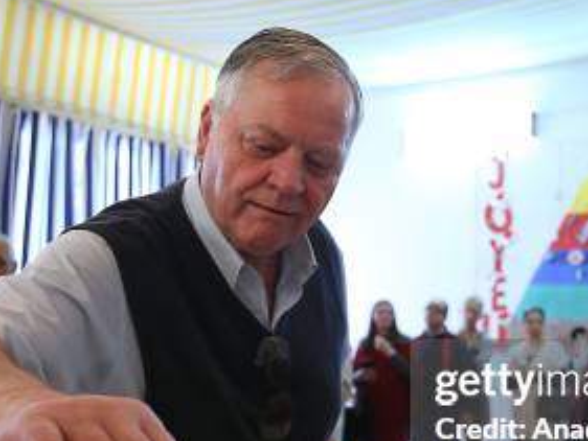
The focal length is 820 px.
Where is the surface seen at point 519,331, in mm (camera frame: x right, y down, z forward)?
(1652, 813, 5970)

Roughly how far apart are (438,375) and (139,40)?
5.09m

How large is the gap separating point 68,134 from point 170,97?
1074 mm

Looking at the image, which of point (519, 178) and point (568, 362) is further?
point (519, 178)

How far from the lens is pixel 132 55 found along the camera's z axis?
6176 mm

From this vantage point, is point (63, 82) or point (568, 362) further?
point (63, 82)

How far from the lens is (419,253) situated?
6.80 metres

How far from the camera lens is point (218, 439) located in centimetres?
119

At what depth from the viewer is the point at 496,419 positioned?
136 cm

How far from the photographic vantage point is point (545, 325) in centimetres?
589

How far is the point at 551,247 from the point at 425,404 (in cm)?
489

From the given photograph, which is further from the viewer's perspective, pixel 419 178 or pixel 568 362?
pixel 419 178

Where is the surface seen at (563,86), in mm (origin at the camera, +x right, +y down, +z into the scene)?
(2024, -999, 6208)

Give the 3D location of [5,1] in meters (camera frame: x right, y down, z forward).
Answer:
(-1.83, -1.39, 5.28)

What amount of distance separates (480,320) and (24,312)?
5.46m

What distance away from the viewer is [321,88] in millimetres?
1214

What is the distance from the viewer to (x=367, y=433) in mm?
5627

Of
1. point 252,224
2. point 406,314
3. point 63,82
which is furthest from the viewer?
point 406,314

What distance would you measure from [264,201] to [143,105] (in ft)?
17.2

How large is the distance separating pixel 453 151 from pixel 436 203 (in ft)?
1.44

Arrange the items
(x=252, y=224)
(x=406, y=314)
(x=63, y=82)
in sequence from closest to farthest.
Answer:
(x=252, y=224) < (x=63, y=82) < (x=406, y=314)

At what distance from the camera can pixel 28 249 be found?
537 cm

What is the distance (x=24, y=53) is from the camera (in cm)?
541
